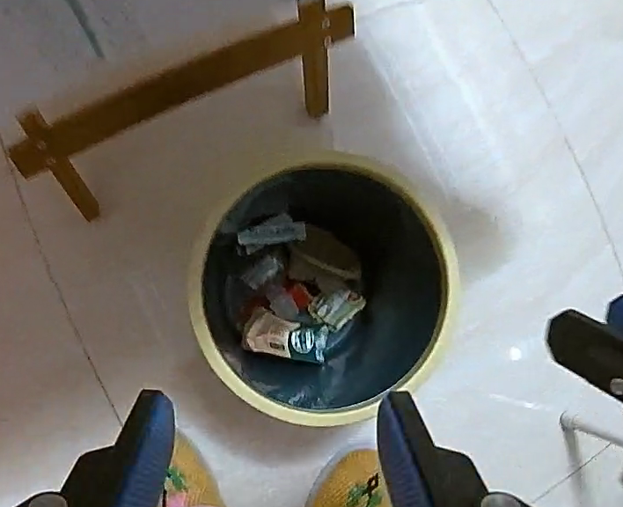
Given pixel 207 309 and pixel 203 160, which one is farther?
pixel 203 160

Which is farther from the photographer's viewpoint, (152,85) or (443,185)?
(443,185)

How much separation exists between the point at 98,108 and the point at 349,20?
31.2cm

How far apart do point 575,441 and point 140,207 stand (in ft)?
2.505

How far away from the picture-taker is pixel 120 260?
71.2 cm

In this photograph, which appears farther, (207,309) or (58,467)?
(58,467)

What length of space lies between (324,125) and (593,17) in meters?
0.581

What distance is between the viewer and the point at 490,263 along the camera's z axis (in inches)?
30.30

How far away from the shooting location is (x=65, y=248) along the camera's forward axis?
70.4cm

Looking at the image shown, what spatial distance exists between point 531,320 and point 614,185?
0.287 m

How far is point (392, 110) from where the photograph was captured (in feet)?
2.530

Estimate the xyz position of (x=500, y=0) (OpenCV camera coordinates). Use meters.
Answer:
(0.326, -0.431, 0.817)

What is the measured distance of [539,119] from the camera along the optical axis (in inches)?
31.66

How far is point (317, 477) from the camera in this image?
2.363ft

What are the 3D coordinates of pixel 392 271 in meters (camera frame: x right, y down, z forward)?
(0.092, 0.020, 0.617)

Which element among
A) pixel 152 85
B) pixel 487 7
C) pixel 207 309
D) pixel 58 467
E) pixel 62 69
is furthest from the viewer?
pixel 487 7

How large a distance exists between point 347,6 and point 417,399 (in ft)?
1.730

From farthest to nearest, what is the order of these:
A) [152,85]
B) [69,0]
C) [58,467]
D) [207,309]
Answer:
[58,467] > [152,85] > [207,309] > [69,0]

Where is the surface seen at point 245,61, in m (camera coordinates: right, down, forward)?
(-0.074, -0.223, 0.600)

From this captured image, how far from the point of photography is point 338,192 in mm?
562

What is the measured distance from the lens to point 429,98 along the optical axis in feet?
2.562

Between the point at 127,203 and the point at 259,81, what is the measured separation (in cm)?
25.7

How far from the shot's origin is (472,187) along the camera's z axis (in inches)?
30.56
